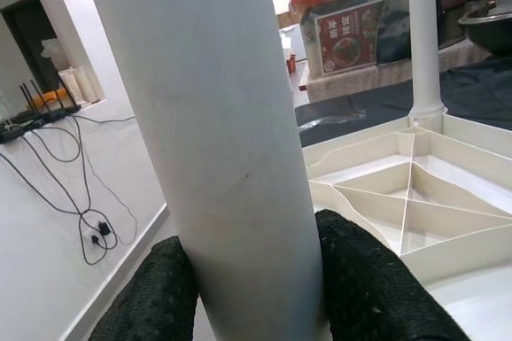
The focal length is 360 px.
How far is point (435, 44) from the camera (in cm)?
50.5
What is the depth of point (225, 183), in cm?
7.0
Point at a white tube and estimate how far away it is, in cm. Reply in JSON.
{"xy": [202, 65], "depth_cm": 6.3}
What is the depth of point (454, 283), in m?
0.272
